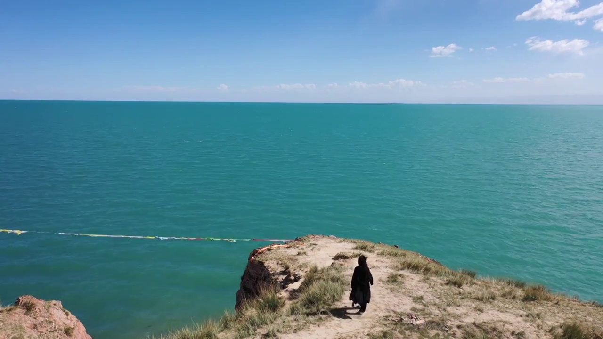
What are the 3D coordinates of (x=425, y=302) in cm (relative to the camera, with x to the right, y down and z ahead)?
(413, 442, 1193)

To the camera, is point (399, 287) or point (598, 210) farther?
point (598, 210)

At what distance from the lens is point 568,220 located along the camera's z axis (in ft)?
112

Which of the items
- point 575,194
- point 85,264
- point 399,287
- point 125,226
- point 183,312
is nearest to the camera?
point 399,287

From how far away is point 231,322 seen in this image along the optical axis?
11.3 meters

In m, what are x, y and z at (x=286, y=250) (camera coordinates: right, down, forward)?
(-0.71, 3.88, 17.14)

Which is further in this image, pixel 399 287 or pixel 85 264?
pixel 85 264

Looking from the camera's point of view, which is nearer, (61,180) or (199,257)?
(199,257)

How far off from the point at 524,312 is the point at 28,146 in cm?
8301

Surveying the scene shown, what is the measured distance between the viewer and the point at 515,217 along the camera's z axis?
35156 millimetres

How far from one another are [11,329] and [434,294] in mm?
13680

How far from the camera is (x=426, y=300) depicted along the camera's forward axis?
39.8 ft

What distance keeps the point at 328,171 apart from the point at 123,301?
1418 inches

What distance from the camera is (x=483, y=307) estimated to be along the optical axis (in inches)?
460

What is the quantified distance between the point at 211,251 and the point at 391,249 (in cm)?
1579

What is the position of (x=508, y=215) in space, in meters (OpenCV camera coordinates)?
(20.59, 4.57, 35.69)

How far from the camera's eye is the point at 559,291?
23.5m

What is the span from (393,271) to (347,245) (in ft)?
13.2

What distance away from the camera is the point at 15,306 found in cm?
1249

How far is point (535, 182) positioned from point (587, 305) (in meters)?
39.6

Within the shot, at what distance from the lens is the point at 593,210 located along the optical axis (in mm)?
36500

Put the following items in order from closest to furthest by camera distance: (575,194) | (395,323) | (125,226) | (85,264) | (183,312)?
(395,323) < (183,312) < (85,264) < (125,226) < (575,194)

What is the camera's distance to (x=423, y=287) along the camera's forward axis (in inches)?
513
